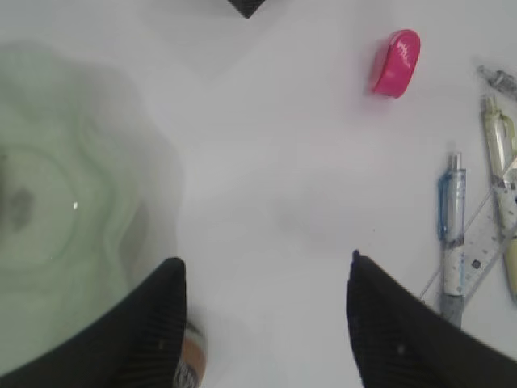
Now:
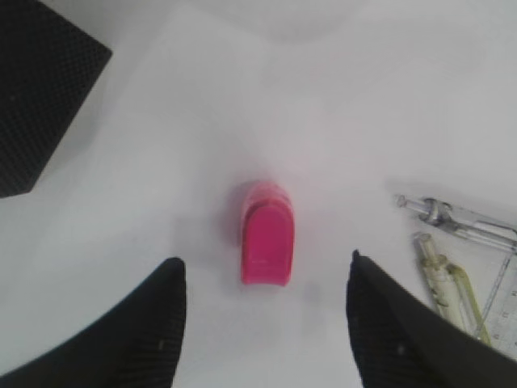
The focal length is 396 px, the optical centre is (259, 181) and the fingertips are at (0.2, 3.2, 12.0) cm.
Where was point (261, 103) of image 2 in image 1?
out of view
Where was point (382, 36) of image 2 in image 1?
out of view
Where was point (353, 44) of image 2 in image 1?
out of view
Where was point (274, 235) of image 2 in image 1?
[404, 58]
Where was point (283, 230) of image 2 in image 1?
[410, 57]
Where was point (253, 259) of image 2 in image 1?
[387, 72]
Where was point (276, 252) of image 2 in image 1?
[402, 70]
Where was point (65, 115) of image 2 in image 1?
out of view
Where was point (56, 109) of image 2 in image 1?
out of view
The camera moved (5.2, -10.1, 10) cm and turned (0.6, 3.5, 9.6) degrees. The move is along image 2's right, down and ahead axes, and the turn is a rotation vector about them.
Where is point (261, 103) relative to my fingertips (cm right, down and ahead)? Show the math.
Same point in image 1: out of view, so can't triangulate
Depth by eye ≈ 17.1 cm
Right of the camera = (x - centre x) × depth / focal length = (261 - 259) × 17.1 / 396 = 0.1 cm
Down from the camera = (y - centre y) × depth / focal length = (103 - 181) × 17.1 / 396 = -3.4 cm
Offset = (right, down, depth) - fingertips = (0.1, -3.4, 17.1) - (0.2, 3.2, 12.0) = (-0.1, -6.6, 5.1) cm
Between the fingers? no
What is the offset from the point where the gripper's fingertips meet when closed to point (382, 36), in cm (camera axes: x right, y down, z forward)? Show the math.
Same point in image 1: out of view, so can't triangulate
Depth by eye ≈ 17.0 cm
Right of the camera = (x - centre x) × depth / focal length = (382 - 259) × 17.0 / 396 = 5.3 cm
Down from the camera = (y - centre y) × depth / focal length = (36 - 181) × 17.0 / 396 = -6.2 cm
Offset = (right, down, depth) - fingertips = (5.3, -6.2, 17.0) - (0.2, 3.2, 12.0) = (5.1, -9.4, 5.0) cm
Between the fingers? no
